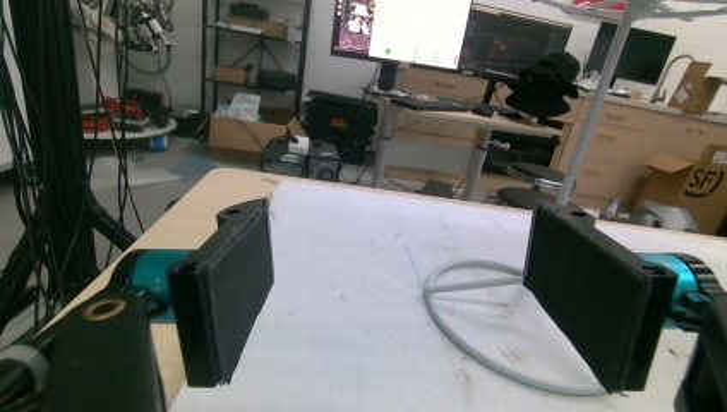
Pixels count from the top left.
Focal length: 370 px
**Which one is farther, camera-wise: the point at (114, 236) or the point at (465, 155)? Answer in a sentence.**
I'd go with the point at (465, 155).

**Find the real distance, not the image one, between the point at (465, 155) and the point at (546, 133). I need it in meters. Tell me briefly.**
Somewhere around 0.59 meters.

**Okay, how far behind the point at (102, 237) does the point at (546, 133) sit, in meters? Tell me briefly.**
Something like 0.37 meters.

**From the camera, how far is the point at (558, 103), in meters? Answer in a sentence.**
The camera is 1.65 meters from the point at (558, 103).

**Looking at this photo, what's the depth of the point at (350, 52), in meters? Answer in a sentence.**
Its depth is about 1.67 meters.

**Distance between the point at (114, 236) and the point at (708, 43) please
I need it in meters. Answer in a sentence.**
It's about 4.00 meters.

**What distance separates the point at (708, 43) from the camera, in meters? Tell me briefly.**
2.82 meters, roughly.

